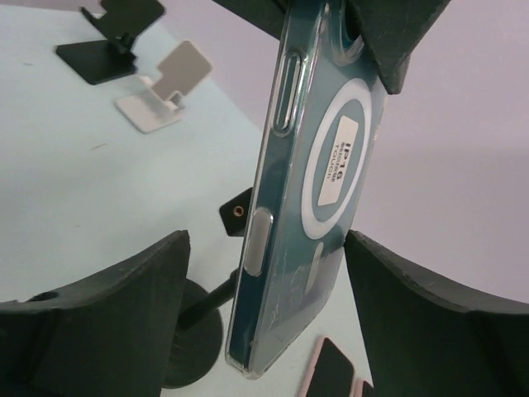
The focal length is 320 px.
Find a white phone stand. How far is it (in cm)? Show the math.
Location: (154, 107)
Edge pixels: (132, 122), (204, 56)
Span in pixels = sqrt((204 - 132)^2 + (122 - 56)^2) = 98 px
Physical span ≈ 14.7 cm
Depth = focal length * physical span / span in pixels = 320 * 14.7 / 98 = 48.0 cm
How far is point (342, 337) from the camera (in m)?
0.529
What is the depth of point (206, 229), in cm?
46.3
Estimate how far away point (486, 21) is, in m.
0.524
